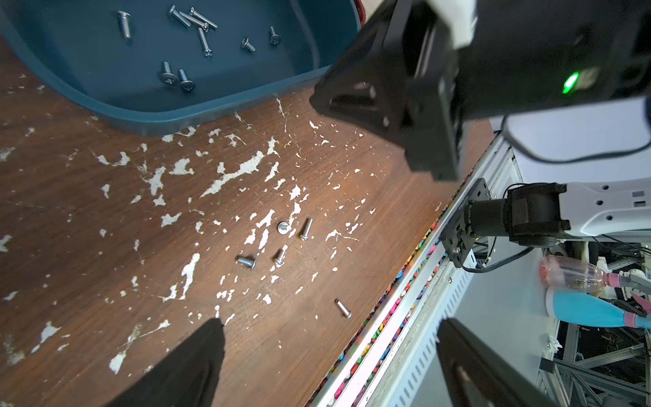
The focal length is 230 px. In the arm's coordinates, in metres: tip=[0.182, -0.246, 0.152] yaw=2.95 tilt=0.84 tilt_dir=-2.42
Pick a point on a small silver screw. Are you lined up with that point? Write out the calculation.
Small silver screw: pixel (242, 260)
Spot straight below the gripper: (242, 281)
Offset right in the image ≈ -0.002 m
Offset up in the image ≈ 0.018 m
Image right, in the arm's axes = (cos(yaw), sin(yaw)) = (cos(2.95), sin(2.95)) = (-0.982, 0.190)
Image up, in the arm's axes = (-sin(yaw), cos(yaw)) = (-0.190, -0.982)
Move = offset right · image right + offset up · image up = -0.002 · (-0.982, 0.190) + 0.018 · (-0.190, -0.982) = (-0.001, -0.018) m
Goal = tip + move = (0.182, -0.246) + (-0.001, -0.018) = (0.181, -0.264) m
Distance to move = √((-0.001)² + (-0.018)²) = 0.018 m
Lined up (within 0.02 m)? 0.018 < 0.02, so yes
